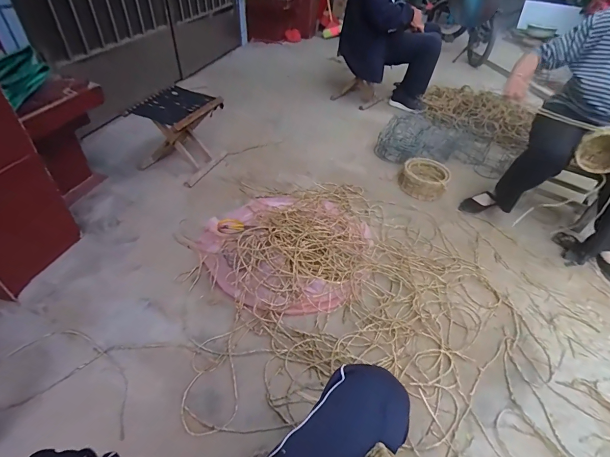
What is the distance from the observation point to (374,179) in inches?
67.11

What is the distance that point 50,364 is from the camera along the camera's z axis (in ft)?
2.980

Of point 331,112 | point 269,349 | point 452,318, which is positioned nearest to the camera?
point 269,349

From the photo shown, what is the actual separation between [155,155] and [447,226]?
4.644 feet

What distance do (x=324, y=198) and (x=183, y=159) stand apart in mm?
687

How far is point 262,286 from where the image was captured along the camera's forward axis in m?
1.057

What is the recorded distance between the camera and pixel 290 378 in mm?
944

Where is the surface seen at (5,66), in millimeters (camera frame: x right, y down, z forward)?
(-954, -517, 1070)

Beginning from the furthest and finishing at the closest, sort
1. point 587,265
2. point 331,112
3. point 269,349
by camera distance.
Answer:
point 331,112, point 587,265, point 269,349

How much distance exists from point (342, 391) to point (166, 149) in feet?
4.635

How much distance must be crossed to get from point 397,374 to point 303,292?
364 millimetres

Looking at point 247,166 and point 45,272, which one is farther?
point 247,166

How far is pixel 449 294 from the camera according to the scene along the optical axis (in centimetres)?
119.8

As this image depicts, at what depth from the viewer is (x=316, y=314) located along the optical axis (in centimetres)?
108.0

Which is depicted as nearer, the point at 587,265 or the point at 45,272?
the point at 45,272

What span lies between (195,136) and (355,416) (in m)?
1.494

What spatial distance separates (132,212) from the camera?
1336 millimetres

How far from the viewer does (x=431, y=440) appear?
839mm

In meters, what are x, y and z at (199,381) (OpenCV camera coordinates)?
(-0.286, 0.414, 0.910)

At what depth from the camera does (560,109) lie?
1.405 m

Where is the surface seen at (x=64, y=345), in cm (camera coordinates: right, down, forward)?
(-68.9, 33.3, 95.9)

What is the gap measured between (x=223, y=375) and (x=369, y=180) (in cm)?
115.0

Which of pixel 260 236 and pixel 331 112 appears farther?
pixel 331 112
